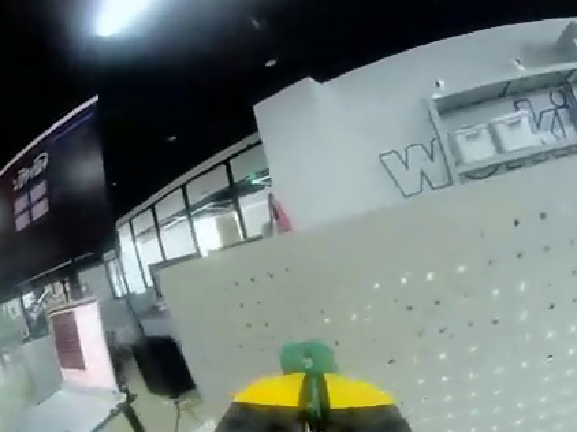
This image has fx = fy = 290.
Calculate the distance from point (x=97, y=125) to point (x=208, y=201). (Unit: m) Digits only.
4.118
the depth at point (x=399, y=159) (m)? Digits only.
2.513
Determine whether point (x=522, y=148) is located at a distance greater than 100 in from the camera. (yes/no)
no
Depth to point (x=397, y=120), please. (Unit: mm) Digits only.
2492
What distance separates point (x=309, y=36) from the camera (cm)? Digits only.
217.8
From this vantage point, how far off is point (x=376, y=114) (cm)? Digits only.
258.5
